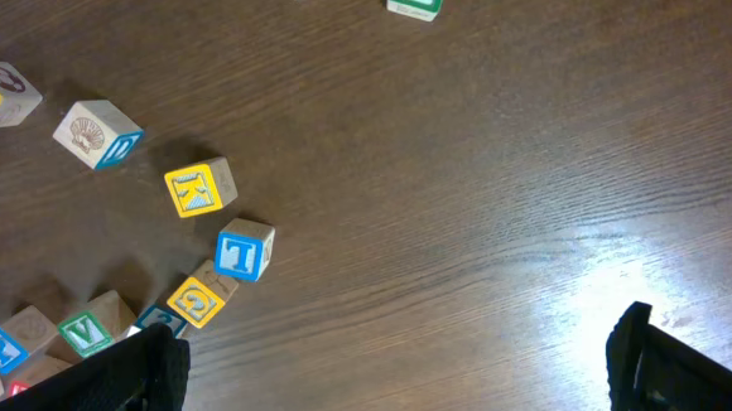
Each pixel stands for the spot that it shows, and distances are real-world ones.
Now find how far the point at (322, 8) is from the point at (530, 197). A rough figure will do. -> 19 centimeters
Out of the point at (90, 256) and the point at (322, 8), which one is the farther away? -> The point at (90, 256)
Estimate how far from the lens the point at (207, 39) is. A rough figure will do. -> 27 centimeters
